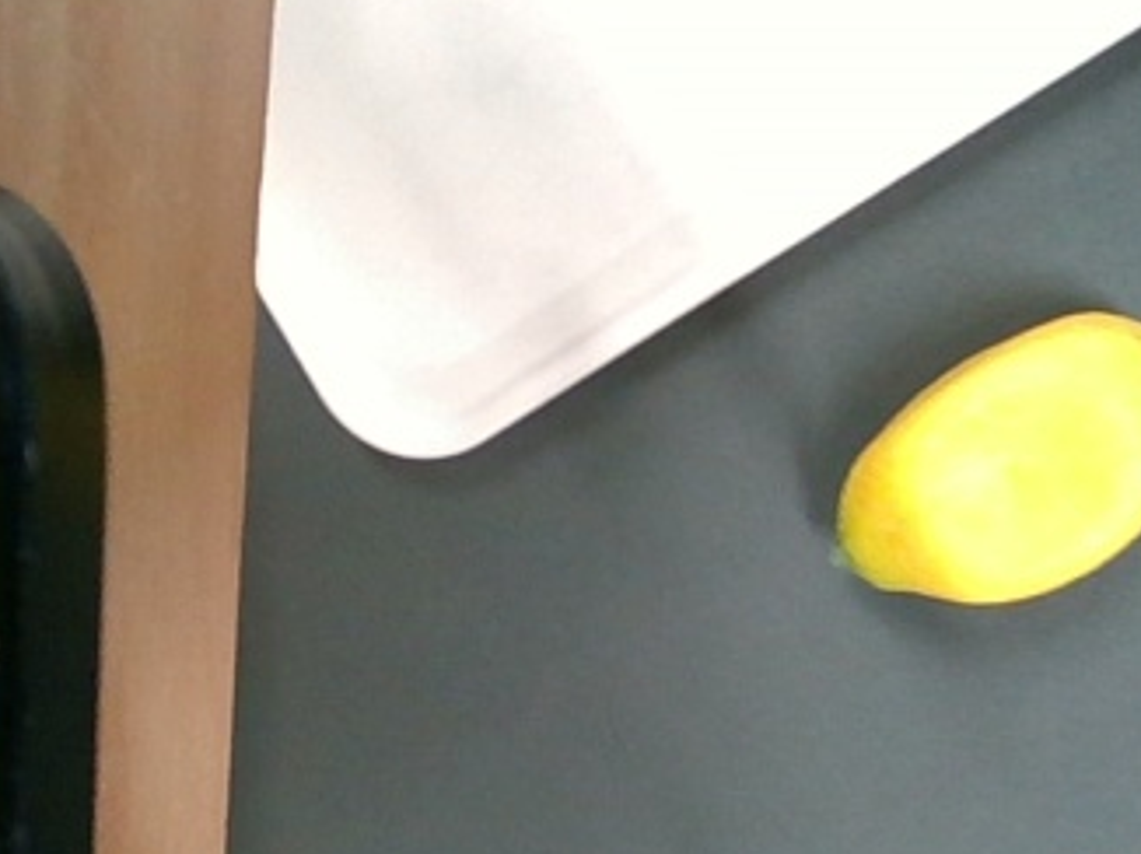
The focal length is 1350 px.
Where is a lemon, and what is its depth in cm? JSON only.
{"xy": [1023, 474], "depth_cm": 29.6}
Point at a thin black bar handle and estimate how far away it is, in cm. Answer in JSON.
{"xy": [5, 281], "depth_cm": 11.0}
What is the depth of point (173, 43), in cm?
18.5
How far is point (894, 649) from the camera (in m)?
0.350
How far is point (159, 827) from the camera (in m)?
0.195
